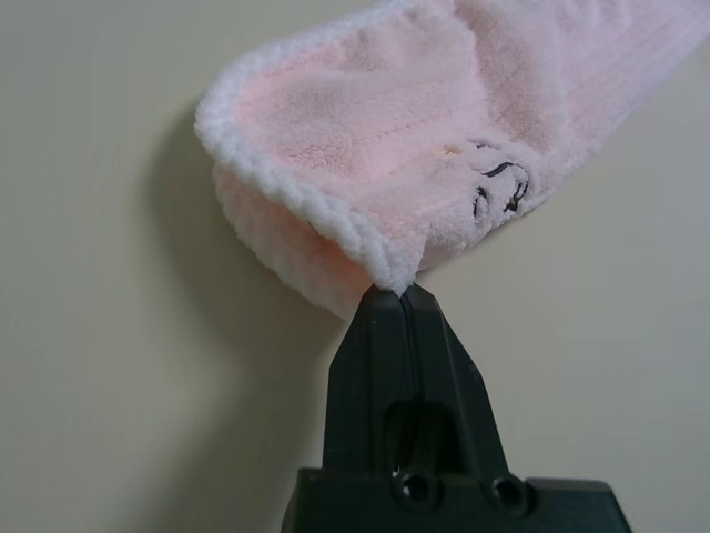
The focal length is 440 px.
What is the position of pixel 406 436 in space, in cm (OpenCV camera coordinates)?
(1.0, 3.2, 8.3)

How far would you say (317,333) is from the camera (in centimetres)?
14.3

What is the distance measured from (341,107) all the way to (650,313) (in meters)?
0.141

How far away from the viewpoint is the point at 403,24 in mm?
172

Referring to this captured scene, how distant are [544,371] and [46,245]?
0.167m

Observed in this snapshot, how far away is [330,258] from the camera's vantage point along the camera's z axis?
124 millimetres

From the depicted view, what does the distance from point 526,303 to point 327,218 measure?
0.092 metres

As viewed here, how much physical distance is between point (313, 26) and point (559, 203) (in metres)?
0.129

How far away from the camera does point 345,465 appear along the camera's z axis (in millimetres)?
71

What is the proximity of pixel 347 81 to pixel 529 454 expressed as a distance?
13.6cm

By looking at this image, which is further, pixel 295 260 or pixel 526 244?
pixel 526 244

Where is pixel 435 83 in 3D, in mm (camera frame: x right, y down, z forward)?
(30, -69, 164)

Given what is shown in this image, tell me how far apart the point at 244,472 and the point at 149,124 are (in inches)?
4.72

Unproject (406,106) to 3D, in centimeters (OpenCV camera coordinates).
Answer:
(1.8, -5.7, 15.5)

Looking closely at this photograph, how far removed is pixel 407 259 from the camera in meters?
0.114

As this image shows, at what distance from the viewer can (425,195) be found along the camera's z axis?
130 mm

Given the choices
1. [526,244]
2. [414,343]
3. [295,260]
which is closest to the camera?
[414,343]

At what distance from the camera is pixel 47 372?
12.5 centimetres

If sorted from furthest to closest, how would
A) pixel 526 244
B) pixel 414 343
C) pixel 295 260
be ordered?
pixel 526 244, pixel 295 260, pixel 414 343

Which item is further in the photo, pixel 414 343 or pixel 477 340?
pixel 477 340

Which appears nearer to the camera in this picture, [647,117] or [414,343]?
[414,343]

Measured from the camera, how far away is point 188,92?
161 mm

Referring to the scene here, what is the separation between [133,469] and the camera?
0.402 feet
